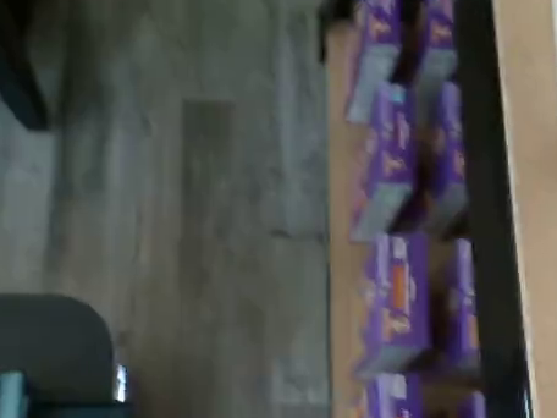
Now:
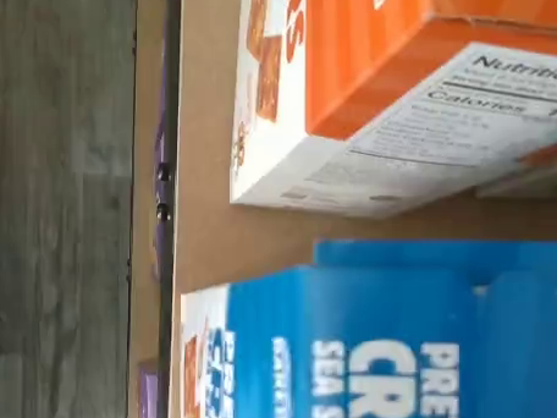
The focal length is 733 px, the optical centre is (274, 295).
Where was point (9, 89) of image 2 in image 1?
[215, 331]
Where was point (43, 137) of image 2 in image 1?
[244, 372]
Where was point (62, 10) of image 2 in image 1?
[260, 260]
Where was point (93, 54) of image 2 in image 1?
[287, 296]
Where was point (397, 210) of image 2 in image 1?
out of view
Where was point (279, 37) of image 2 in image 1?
out of view
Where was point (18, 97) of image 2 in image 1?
[223, 337]
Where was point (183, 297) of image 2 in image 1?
out of view
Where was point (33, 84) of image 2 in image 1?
[236, 326]
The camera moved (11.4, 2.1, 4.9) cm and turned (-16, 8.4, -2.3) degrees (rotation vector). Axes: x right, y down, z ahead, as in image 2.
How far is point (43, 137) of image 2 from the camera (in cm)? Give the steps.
Match in image 1: (244, 372)
Lens distortion: small
Without the rotation = (244, 372) rotated by (16, -8.4, 2.3) degrees = (134, 161)
Shift in x = 134 − 43 = 91 px
Pixels from centre = 134 − 274 = -140 px
Depth = (focal length × move right − pixels from centre × move ahead) ÷ shift = (733 × 11.4 − (-140) × 4.9) ÷ 91 = (8356.2 − (-686)) ÷ 91 = 9042.2 ÷ 91 = 99.4 cm
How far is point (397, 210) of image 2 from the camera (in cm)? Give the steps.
Match in image 1: out of view, so can't triangulate
Estimated depth ≈ 30.7 cm
